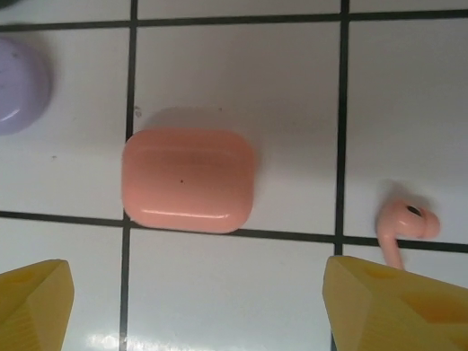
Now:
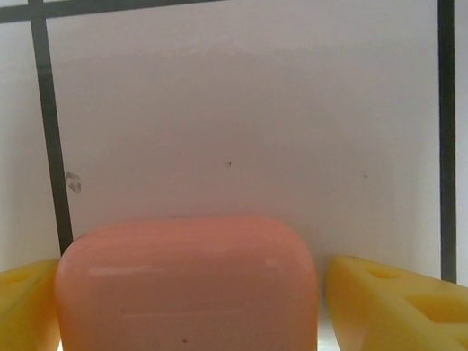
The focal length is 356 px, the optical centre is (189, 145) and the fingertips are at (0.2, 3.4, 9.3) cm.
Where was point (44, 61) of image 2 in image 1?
[133, 48]
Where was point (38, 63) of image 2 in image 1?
[130, 49]
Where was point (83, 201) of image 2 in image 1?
[141, 121]
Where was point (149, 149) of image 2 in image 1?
[179, 97]
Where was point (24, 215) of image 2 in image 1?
[110, 126]
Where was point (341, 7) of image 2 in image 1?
[288, 32]
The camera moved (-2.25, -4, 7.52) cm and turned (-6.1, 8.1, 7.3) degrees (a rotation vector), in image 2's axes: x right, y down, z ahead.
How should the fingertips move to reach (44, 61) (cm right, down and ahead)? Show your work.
Same point in image 1: (133, 48)
Lens distortion: small
Corrected for the turn = (133, 48) rotated by (6.1, -8.1, -7.3) degrees = (61, 14)
Parallax in y = 14 - 61 = -47 px
Pixels from centre = 14 - 145 = -131 px
Depth = (focal length * move down - pixels from centre * move ahead) / parallax = (356 * (-4) - (-131) * 7.52) / (-47) = (-1424 - (-985.12)) / (-47) = -438.88 / (-47) = 9.3 cm
Right of the camera = (x - centre x) * depth / focal length = (44 - 189) * 9.3 / 356 = -3.8 cm
Down from the camera = (y - centre y) * depth / focal length = (61 - 145) * 9.3 / 356 = -2.2 cm
Offset = (right, down, depth) - fingertips = (-3.8, -2.2, 9.3) - (0.2, 3.4, 9.3) = (-4.0, -5.6, 0.0) cm
Would the fingertips close on that exact spot? no
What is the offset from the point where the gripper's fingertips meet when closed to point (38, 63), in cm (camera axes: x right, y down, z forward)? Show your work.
Same point in image 1: (130, 49)
Lens distortion: small
Corrected for the turn = (130, 49) rotated by (6.1, -8.1, -7.3) degrees = (58, 15)
Parallax in y = 15 - 63 = -48 px
Pixels from centre = 15 - 145 = -130 px
Depth = (focal length * move down - pixels from centre * move ahead) / parallax = (356 * (-4) - (-130) * 7.52) / (-48) = (-1424 - (-977.6)) / (-48) = -446.4 / (-48) = 9.3 cm
Right of the camera = (x - centre x) * depth / focal length = (38 - 189) * 9.3 / 356 = -3.9 cm
Down from the camera = (y - centre y) * depth / focal length = (63 - 145) * 9.3 / 356 = -2.1 cm
Offset = (right, down, depth) - fingertips = (-3.9, -2.1, 9.3) - (0.2, 3.4, 9.3) = (-4.1, -5.5, 0.0) cm
Would the fingertips close on that exact spot? no
